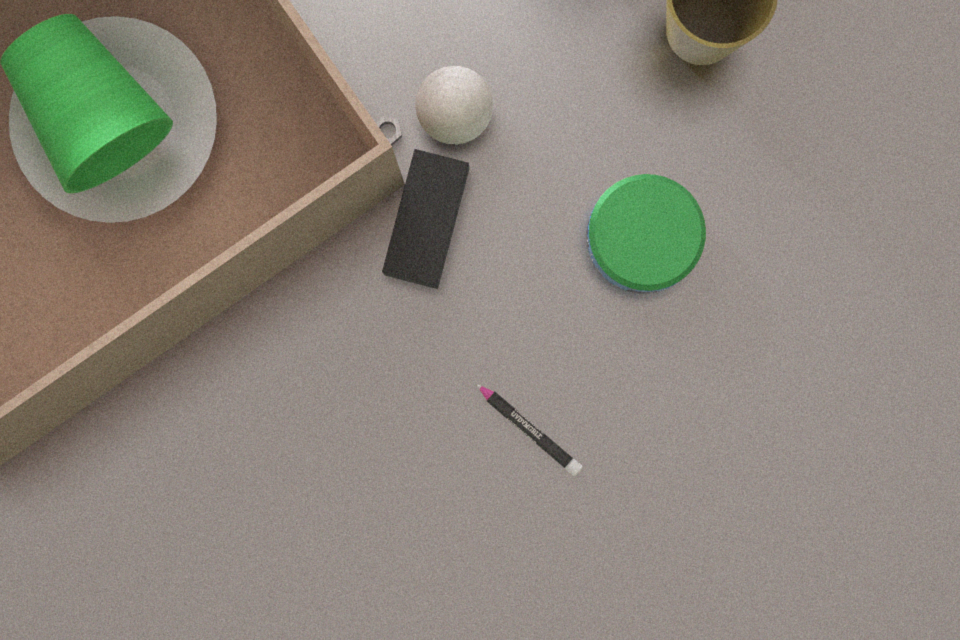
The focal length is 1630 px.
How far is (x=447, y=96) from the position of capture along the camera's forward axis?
45.66 inches

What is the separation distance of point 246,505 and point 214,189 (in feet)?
0.771

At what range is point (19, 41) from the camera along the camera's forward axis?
3.725 feet

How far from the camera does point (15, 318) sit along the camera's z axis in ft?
3.952

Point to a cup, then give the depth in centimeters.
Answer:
[82, 103], 112.3 centimeters

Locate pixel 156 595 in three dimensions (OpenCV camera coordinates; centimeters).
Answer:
(-23.7, 20.2, 119.5)

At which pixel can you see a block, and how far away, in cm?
(426,218), 117.9 cm

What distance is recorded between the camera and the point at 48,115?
1129 millimetres

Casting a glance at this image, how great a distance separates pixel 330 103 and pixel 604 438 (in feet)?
1.054

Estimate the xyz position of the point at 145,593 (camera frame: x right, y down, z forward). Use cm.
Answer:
(-24.5, 20.1, 119.5)

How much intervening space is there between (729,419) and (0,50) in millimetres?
608

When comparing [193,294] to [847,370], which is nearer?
[193,294]

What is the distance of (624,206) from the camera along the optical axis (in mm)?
1176

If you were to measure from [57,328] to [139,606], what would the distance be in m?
0.213

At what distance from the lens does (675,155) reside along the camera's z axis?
47.77 inches

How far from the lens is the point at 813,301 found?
1207mm

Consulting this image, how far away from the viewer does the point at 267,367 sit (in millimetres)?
1205
